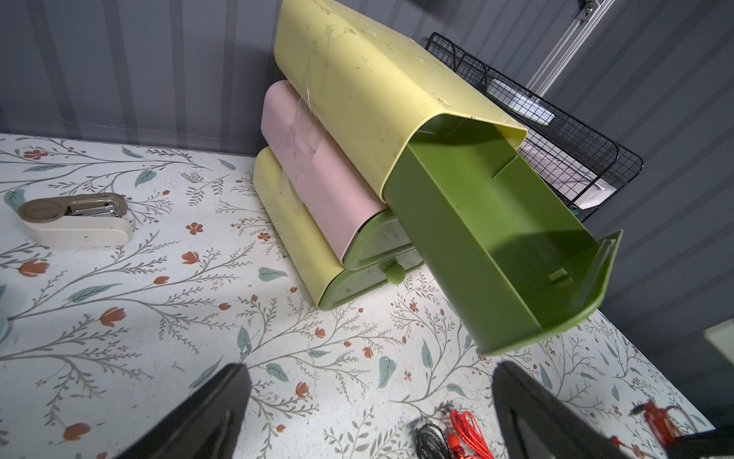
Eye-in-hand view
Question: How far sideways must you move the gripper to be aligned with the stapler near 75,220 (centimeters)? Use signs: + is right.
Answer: -25.4

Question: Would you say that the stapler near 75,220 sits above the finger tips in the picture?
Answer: yes

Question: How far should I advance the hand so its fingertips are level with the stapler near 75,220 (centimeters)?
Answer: 14.1

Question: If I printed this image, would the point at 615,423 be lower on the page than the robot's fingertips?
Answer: yes

